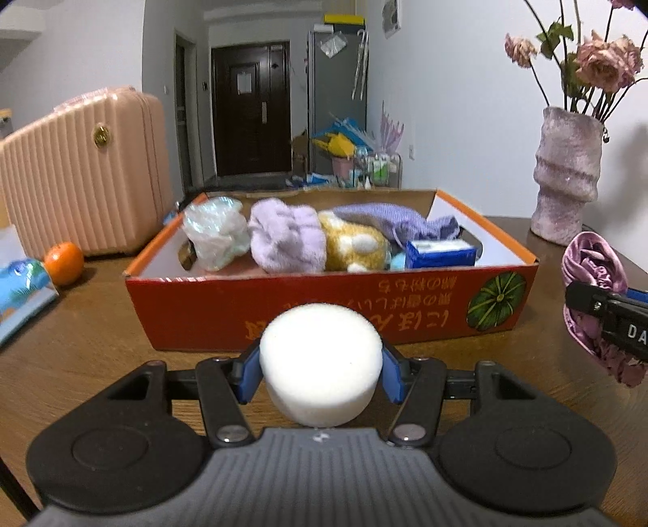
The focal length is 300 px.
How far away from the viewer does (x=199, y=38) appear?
3.001 metres

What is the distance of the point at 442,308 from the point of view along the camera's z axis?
0.217 m

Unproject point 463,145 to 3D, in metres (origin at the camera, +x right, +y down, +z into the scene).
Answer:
(0.601, -0.536, 1.117)

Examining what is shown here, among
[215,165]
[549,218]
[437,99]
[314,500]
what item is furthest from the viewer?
[215,165]

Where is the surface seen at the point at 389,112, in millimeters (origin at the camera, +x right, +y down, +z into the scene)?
(498, -1191, 2019)

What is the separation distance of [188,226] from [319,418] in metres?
0.211

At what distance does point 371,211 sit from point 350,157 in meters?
2.217

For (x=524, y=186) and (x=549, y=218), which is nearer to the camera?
(x=549, y=218)

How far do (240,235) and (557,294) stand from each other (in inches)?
14.60

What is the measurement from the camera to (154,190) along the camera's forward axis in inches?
15.04

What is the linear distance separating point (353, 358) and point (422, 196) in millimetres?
346

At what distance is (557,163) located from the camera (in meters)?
0.373

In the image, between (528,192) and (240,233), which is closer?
(240,233)

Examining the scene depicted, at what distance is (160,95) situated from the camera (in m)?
2.277

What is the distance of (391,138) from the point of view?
2005 millimetres

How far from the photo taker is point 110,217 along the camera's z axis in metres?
0.339

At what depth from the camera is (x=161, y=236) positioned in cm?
25.0
